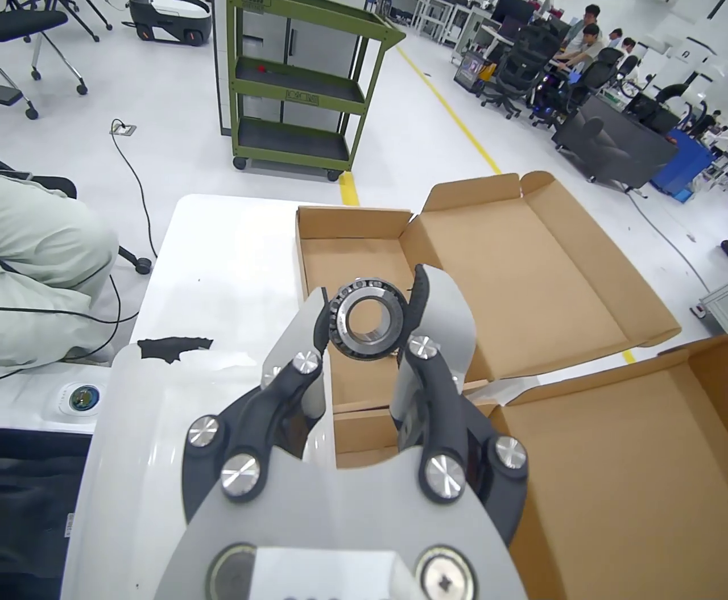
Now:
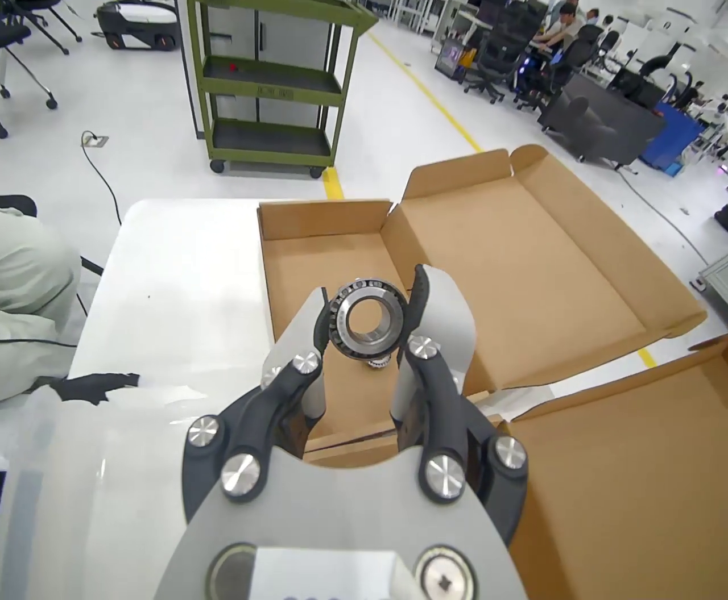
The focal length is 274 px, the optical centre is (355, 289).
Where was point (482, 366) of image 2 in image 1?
[482, 357]
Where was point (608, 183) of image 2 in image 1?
[617, 205]
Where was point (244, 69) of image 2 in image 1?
[273, 71]
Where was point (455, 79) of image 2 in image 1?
[473, 92]
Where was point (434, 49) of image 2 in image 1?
[454, 61]
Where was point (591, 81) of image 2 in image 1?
[607, 103]
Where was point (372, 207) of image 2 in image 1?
[394, 216]
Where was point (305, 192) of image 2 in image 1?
[323, 193]
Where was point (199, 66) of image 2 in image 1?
[232, 67]
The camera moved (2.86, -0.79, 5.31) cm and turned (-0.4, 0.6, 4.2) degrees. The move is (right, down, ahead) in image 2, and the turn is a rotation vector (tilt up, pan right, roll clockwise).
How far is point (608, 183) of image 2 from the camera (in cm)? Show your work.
In image 1: (617, 205)
Lens distortion: too large to triangulate
Depth by eye ≈ 243.7 cm
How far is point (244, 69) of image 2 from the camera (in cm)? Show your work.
In image 1: (273, 71)
Lens distortion: too large to triangulate
Depth by eye ≈ 122.7 cm
